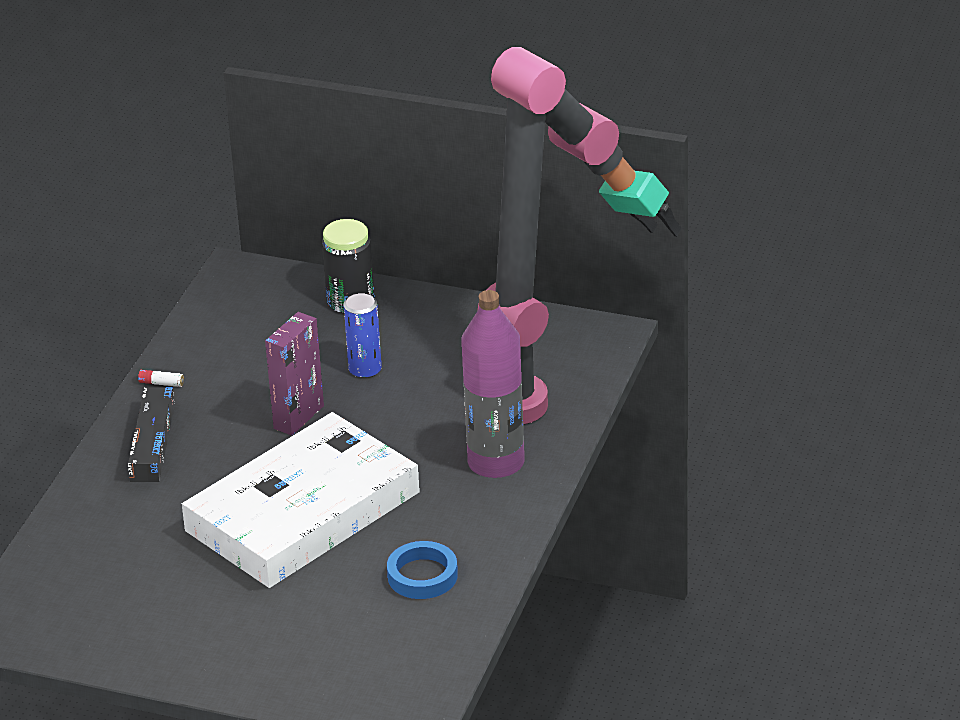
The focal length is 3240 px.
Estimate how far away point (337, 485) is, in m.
4.865
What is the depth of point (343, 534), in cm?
483.9
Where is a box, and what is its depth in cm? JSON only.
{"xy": [151, 435], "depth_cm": 501.1}
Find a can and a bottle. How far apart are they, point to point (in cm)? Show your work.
Can: at (362, 335), depth ~ 511.3 cm
Bottle: at (493, 391), depth ~ 485.3 cm
Gap in the image plane ~ 22.3 cm
Depth gap = 511.3 - 485.3 = 26.0 cm
Total distance = sqrt(gap in the image plane**2 + depth gap**2) = sqrt(22.3**2 + 26.0**2) = 34.3 cm
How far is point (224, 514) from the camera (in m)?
4.820
